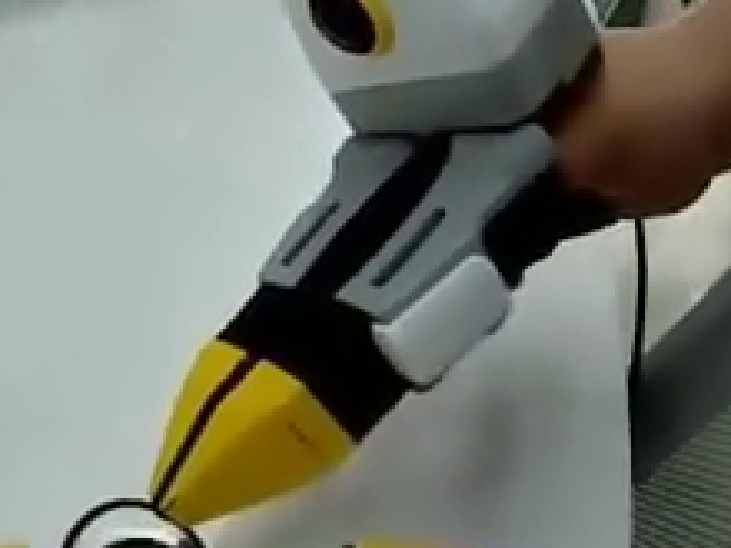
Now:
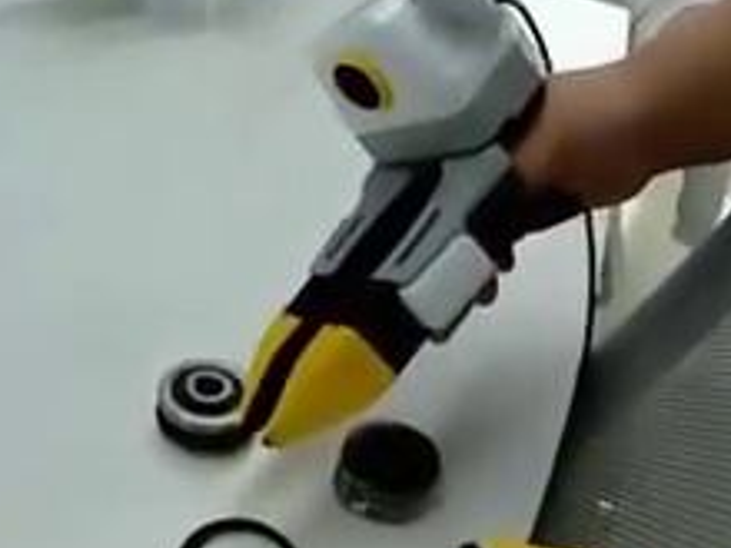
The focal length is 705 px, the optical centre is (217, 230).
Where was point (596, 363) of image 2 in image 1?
[640, 389]
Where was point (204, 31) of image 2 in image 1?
[73, 0]
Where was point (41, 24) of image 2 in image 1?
out of view
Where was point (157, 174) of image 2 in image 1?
[27, 203]
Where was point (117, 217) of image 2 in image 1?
out of view
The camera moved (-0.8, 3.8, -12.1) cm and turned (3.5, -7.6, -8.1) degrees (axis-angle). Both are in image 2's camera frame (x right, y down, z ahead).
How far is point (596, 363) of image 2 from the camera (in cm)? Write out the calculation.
In image 1: (640, 389)
Lens distortion: too large to triangulate
Depth by eye ≈ 35.5 cm
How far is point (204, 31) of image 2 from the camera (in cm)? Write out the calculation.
In image 1: (73, 0)
Lens distortion: too large to triangulate
Depth by eye ≈ 86.7 cm
